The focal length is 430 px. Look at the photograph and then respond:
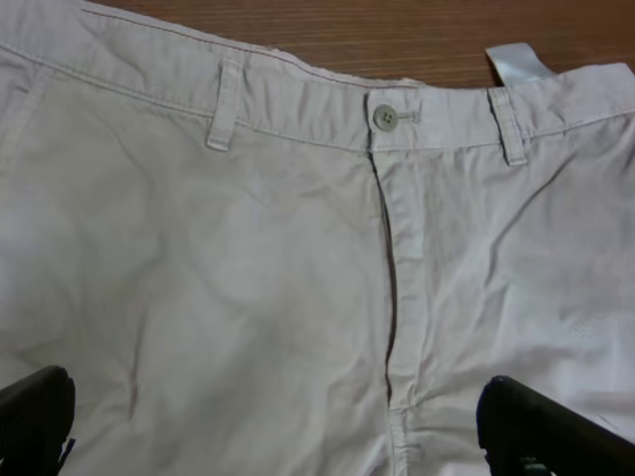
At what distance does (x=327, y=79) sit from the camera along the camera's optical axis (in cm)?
28.3

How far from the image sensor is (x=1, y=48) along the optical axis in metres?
0.226

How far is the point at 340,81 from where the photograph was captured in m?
0.286

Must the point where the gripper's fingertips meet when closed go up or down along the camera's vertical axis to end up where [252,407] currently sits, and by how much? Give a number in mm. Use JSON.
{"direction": "down", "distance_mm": 57}

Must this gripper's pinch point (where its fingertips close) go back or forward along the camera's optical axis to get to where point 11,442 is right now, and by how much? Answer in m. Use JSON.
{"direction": "back", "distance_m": 0.025}

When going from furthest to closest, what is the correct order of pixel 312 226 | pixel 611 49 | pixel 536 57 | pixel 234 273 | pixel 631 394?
pixel 611 49
pixel 536 57
pixel 631 394
pixel 312 226
pixel 234 273

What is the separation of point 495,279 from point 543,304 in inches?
1.40

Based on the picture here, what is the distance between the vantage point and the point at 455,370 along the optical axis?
0.852 feet

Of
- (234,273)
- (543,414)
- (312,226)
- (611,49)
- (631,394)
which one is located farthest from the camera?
(611,49)

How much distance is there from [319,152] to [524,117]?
0.153m

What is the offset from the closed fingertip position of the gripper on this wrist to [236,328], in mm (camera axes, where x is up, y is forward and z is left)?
(-16, 140, 36)

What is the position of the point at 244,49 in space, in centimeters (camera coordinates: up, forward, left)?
(11.9, 26.9, 4.7)

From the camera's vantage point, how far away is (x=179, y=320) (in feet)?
0.740

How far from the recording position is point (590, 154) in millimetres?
320

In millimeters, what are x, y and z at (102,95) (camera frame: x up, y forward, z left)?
(83, 239, 125)

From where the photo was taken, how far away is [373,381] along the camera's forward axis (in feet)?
0.814

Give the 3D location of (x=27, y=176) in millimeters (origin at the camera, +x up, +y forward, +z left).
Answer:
(33, 218, 157)

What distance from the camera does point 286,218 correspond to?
0.258m

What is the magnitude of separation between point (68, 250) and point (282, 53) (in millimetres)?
177

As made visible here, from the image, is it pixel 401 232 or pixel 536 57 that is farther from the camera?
pixel 536 57

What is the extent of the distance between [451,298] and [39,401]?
0.235 m

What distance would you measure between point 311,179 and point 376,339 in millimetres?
104

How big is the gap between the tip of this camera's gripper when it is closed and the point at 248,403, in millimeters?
147

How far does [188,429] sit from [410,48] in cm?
28.1

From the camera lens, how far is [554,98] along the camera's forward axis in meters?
0.325

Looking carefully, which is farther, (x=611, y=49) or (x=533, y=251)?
(x=611, y=49)
